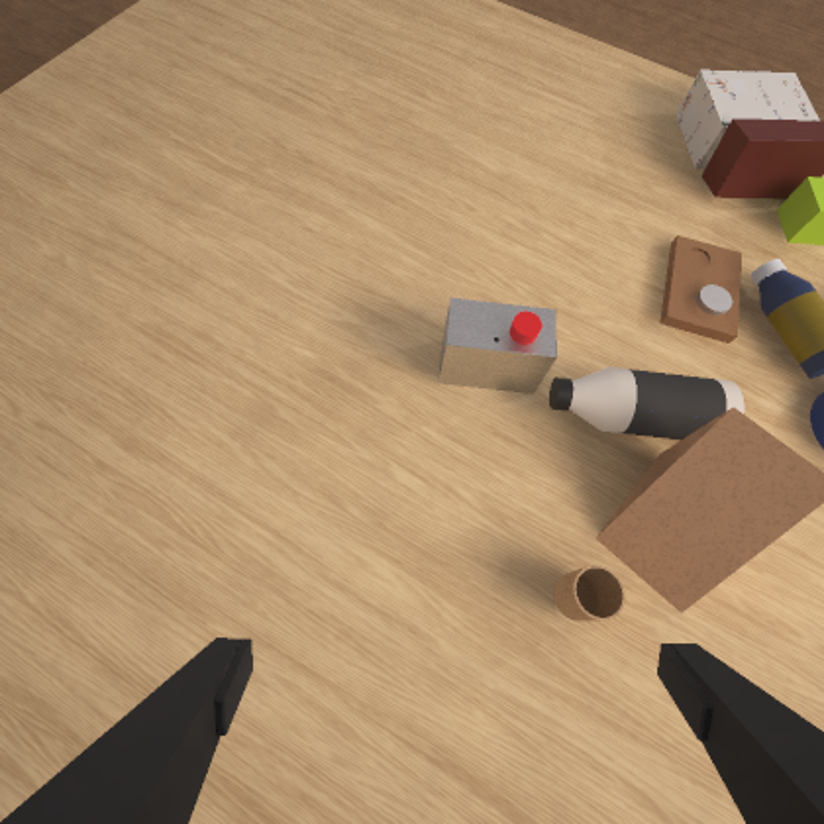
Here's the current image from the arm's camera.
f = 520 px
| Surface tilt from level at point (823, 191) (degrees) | 1 |
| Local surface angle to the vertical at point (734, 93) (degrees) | 90 |
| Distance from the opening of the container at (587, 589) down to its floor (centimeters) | 5 |
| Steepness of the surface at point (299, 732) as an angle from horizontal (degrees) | 0 |
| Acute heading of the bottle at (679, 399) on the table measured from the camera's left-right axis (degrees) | 6 |
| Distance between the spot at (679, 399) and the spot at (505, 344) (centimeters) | 16 |
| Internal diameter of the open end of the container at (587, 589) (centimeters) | 3 |
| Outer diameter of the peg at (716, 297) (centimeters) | 3 |
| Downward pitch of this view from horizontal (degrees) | 67 |
